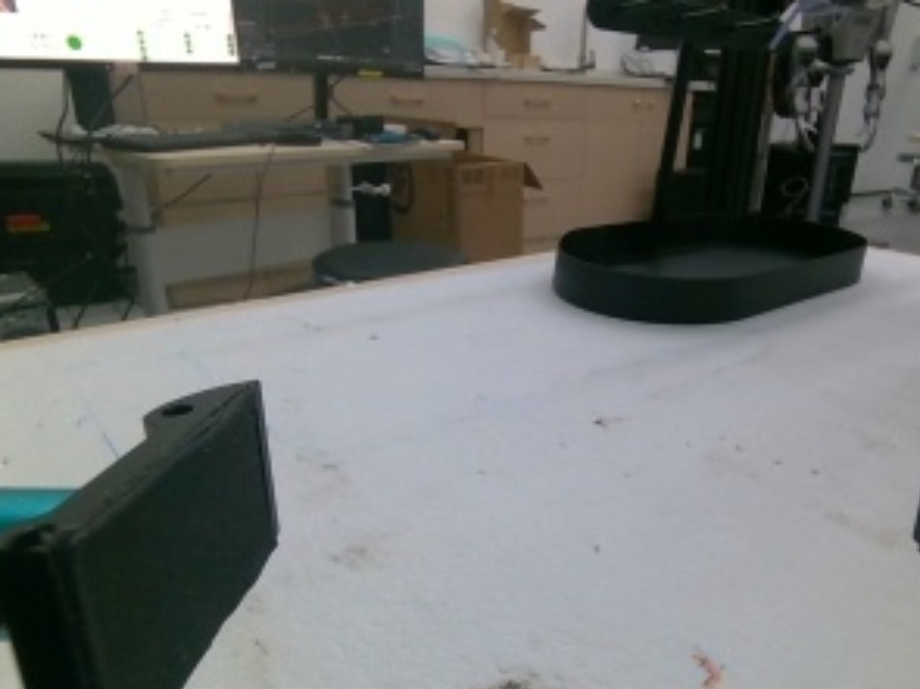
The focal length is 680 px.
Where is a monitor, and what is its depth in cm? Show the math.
Location: (350, 38)
Endpoints: (238, 38), (422, 38)
Apparent size = 422 - 238 = 184 px
Actual size ~ 48.6 cm
Depth = focal length * actual size / apparent size = 680 * 48.6 / 184 = 179.6 cm
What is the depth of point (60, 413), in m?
0.290
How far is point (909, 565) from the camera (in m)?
0.213
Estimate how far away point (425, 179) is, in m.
2.406
